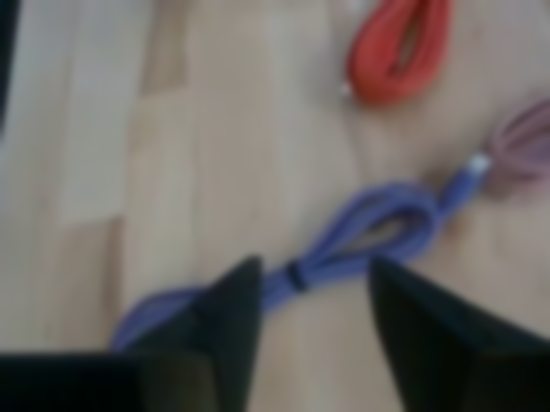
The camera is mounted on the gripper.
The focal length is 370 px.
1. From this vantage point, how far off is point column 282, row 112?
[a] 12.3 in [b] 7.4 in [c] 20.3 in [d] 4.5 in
[b]
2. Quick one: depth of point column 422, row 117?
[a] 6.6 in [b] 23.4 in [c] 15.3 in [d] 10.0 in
[a]
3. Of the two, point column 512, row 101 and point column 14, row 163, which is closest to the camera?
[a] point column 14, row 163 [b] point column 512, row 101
[b]
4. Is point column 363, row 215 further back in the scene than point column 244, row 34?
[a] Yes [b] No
[b]
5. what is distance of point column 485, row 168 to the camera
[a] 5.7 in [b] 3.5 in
[a]
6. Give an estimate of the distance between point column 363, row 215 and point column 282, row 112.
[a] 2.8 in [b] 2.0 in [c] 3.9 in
[a]
